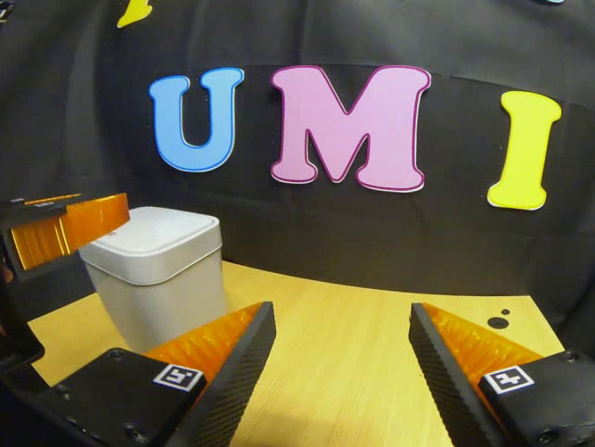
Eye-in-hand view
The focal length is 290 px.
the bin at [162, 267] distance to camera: 0.322 m
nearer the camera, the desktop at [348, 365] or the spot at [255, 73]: the desktop at [348, 365]
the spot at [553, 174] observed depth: 0.418 m
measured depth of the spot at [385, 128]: 0.499 m
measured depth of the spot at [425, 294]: 0.649 m
